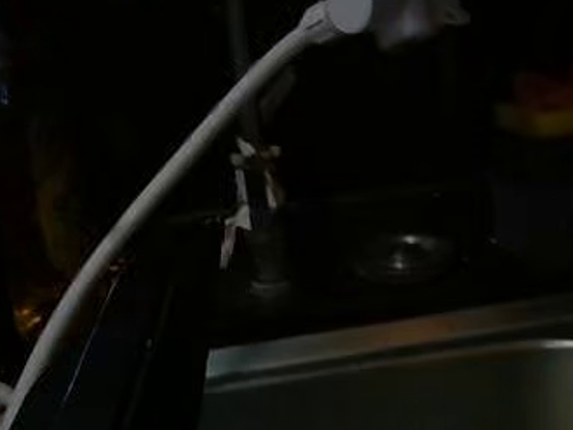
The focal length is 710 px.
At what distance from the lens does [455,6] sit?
357 mm

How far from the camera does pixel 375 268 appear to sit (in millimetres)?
540

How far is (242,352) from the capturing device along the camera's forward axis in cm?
49.9

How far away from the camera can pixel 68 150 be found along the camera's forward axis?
1.663ft

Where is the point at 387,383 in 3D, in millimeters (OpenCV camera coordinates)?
(68, 112, 481)

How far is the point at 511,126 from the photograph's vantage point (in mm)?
505

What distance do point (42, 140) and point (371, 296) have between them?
0.251 metres

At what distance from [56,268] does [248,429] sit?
0.169 metres

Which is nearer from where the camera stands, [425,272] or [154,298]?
[154,298]

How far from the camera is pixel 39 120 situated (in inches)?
18.89

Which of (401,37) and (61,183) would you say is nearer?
(401,37)

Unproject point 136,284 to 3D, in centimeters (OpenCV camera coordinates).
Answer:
(-1.7, 0.8, 8.6)

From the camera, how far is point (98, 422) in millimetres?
72

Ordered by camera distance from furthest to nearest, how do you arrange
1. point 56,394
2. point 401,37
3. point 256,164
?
point 256,164 → point 401,37 → point 56,394

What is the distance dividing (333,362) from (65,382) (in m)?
0.421

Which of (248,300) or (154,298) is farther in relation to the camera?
(248,300)

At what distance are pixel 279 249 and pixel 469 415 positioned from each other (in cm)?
17.2

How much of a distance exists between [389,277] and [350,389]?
0.296 feet

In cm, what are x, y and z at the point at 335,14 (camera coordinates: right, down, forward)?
(2.3, -9.7, 33.1)

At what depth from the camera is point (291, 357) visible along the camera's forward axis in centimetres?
49.2

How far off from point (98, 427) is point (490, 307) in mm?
465

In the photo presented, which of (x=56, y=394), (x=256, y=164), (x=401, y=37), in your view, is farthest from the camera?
(x=256, y=164)

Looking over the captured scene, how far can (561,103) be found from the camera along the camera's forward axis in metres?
0.478
